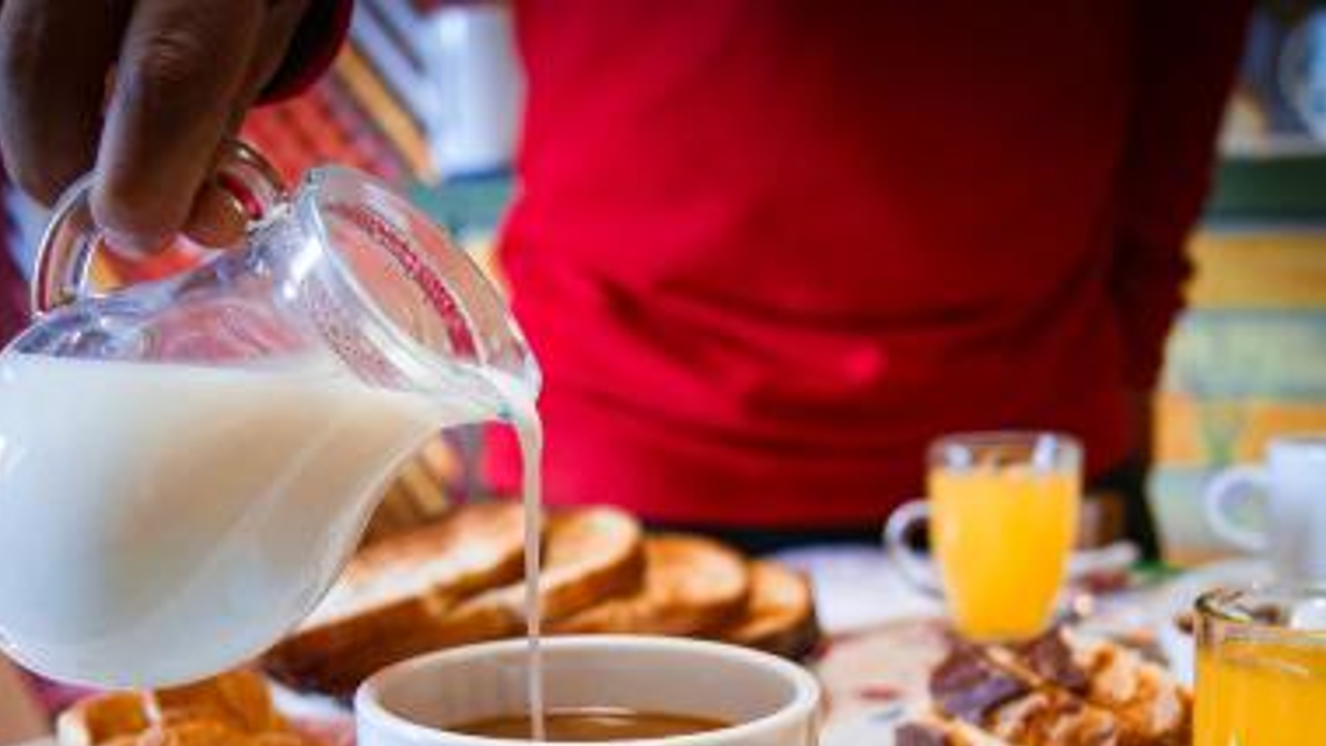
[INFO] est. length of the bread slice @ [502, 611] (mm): 130
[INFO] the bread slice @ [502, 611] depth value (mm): 870
